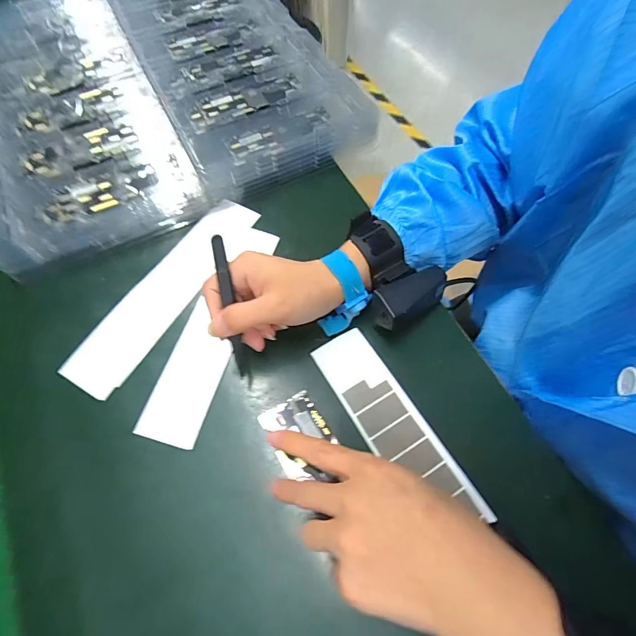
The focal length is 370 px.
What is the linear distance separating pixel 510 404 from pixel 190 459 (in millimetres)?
266

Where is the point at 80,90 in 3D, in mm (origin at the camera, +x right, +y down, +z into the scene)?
(-287, -275, 449)

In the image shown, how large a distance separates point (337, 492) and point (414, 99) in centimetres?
171.4

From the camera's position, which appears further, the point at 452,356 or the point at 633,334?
the point at 452,356

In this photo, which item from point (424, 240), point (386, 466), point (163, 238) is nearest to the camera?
point (386, 466)

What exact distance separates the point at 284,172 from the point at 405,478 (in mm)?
324

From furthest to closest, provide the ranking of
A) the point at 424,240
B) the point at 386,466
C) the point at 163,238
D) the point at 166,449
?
the point at 163,238 > the point at 424,240 > the point at 166,449 > the point at 386,466

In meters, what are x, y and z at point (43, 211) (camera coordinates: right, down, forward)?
(-0.274, -0.106, 0.372)

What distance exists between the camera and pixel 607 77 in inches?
7.95

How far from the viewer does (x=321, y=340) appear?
33.5cm

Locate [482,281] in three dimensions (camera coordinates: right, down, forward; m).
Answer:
(0.178, -0.040, 0.404)

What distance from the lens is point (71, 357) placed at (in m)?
0.33

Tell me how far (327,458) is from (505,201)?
0.843ft

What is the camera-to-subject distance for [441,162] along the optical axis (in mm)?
339

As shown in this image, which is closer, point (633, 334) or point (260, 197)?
point (633, 334)

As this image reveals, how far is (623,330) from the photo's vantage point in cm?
22.6

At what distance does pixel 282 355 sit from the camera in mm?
329

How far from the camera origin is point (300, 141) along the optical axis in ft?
1.31

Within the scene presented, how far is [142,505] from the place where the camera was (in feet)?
0.90

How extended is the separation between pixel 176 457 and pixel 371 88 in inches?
68.11

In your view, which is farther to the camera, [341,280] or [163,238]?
[163,238]

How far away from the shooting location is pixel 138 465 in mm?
284

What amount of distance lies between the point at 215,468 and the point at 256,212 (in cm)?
25.7
